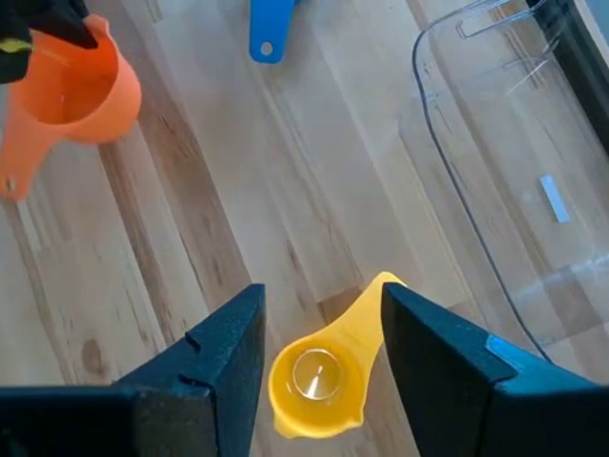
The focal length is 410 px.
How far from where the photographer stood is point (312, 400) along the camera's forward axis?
331 mm

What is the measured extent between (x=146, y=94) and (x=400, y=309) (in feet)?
1.166

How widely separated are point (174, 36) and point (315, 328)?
11.63 inches

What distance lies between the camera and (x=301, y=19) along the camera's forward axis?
1.233 feet

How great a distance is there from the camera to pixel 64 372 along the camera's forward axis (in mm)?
346

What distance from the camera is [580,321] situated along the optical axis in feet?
1.110

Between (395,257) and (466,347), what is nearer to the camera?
(466,347)

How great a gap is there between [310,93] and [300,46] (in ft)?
0.151

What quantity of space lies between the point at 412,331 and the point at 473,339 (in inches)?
0.55

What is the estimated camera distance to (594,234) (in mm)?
346

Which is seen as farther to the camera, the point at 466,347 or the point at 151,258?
the point at 151,258

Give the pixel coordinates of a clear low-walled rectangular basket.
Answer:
(510, 191)

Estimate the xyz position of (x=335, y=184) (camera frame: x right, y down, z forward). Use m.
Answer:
(0.027, -0.038, 0.357)

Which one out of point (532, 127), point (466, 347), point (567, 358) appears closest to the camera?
point (466, 347)

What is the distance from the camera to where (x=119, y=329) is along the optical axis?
349 millimetres

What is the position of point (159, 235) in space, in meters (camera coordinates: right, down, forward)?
(-0.128, 0.006, 0.357)

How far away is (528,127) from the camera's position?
0.357 m

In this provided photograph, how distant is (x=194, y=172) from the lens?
36.2 cm
